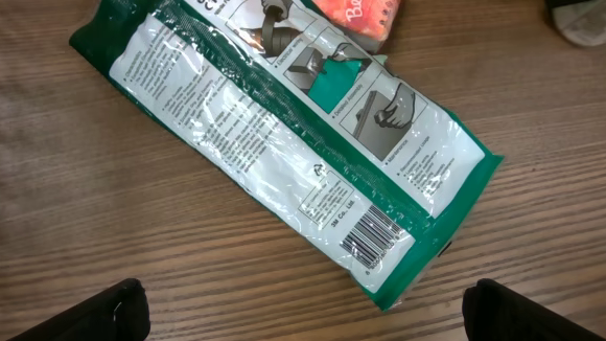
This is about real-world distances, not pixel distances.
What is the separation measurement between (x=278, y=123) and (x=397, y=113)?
78mm

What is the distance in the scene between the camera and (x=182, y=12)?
0.708 ft

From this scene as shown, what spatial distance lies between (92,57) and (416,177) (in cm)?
23.5

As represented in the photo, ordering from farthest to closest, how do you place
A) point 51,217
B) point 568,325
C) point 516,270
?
point 516,270 → point 51,217 → point 568,325

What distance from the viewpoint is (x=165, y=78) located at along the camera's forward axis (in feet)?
0.733

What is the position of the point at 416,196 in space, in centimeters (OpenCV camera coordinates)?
(7.8, 1.8, 23.1)

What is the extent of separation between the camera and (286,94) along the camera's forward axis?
0.217 m

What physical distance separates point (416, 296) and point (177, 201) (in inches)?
7.79

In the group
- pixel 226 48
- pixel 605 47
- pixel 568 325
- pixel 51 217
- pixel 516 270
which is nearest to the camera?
pixel 568 325

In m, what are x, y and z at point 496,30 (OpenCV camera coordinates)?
(0.168, -0.121, 0.290)

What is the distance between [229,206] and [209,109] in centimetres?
7.4

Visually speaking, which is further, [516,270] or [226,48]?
[516,270]

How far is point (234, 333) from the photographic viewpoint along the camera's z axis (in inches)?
9.70

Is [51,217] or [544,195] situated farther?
[544,195]

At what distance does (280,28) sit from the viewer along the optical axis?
21.8 centimetres

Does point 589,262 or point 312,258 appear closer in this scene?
point 312,258

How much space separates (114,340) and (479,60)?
0.314 meters

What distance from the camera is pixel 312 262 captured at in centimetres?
25.7

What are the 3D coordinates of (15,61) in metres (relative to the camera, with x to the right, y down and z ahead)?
(-0.203, -0.077, 0.244)

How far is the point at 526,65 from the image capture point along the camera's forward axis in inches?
11.44

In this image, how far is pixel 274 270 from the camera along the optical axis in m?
0.253

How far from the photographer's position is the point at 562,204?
0.285 m

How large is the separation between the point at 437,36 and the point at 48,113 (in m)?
0.304
